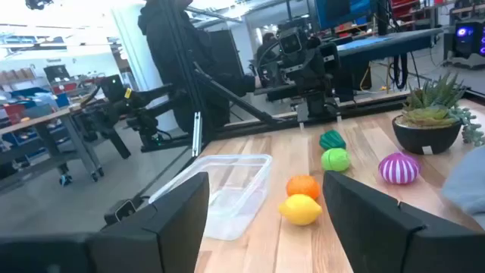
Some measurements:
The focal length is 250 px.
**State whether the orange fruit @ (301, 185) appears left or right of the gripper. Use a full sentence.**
Relative to the end effector, the orange fruit @ (301, 185) falls on the right.

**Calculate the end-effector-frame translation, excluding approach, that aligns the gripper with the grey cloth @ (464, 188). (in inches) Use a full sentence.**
In the wrist camera view, aligning the jaws with the grey cloth takes a move of 10.2 inches right and 4.2 inches down.

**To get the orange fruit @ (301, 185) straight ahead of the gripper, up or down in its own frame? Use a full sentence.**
In the gripper's frame, pointing straight at the orange fruit @ (301, 185) requires the gripper to move down.

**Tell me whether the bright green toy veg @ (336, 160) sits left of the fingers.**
No

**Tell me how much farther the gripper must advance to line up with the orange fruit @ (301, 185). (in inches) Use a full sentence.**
The orange fruit @ (301, 185) lies ahead of the gripper tips, along the gripper axis, by 9.8 inches.

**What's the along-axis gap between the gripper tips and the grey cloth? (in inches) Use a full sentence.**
Counting only the direction the gripper points, the grey cloth is ahead of the jaw tips by 6.4 inches.

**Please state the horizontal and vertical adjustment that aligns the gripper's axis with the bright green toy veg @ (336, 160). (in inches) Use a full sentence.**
To center the bright green toy veg @ (336, 160) on the tool axis, the gripper moves 6.2 inches right and 5.5 inches down.

